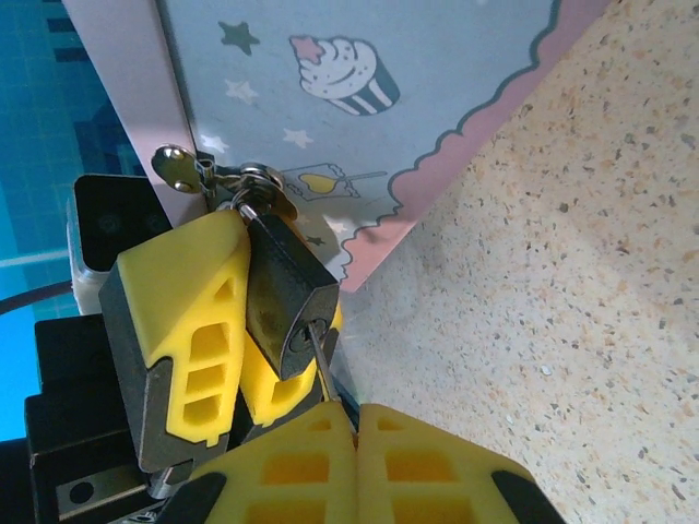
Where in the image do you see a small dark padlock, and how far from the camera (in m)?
(287,296), 0.097 m

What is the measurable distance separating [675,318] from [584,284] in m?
0.029

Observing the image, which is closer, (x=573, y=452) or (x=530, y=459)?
(x=573, y=452)

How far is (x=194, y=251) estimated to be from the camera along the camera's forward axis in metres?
0.105

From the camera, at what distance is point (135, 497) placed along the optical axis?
0.433 feet

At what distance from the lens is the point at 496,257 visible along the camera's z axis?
0.179 metres

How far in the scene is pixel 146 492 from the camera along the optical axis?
134 millimetres

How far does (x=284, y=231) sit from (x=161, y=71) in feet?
0.138

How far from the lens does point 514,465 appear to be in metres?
0.065

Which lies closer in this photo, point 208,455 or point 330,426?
point 330,426

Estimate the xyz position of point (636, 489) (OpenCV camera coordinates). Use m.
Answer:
(0.088, 0.069, 0.131)

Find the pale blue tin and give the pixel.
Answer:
(360, 131)

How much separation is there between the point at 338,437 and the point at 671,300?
0.094 metres

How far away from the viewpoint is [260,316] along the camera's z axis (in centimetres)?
10.5

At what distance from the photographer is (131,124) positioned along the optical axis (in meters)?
0.093

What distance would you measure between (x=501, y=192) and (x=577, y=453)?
0.100 m

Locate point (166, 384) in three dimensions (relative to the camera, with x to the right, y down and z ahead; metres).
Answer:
(-0.044, 0.028, 0.101)

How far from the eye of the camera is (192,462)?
4.77 inches

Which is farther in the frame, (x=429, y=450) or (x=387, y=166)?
(x=387, y=166)
